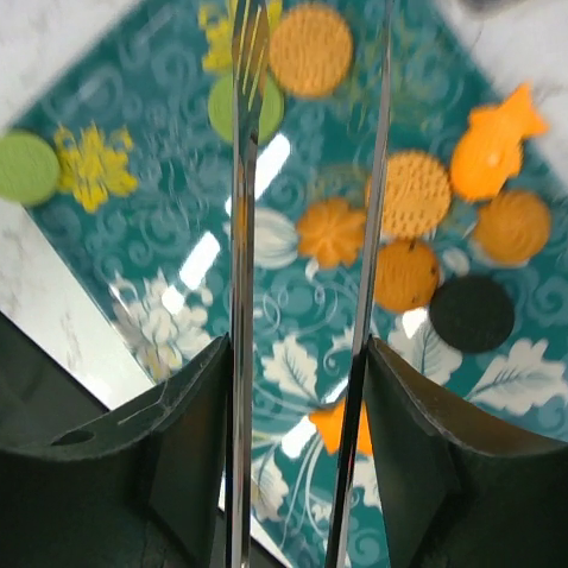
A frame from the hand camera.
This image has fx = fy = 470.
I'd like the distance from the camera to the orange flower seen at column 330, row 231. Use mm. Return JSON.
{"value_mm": 270}

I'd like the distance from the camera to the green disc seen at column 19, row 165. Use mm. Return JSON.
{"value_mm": 288}

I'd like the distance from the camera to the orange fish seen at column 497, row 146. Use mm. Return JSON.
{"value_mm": 241}

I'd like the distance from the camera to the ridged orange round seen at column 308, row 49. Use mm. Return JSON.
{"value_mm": 257}

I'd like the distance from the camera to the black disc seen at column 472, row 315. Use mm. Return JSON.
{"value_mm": 263}

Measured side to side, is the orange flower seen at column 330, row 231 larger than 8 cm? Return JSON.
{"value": false}

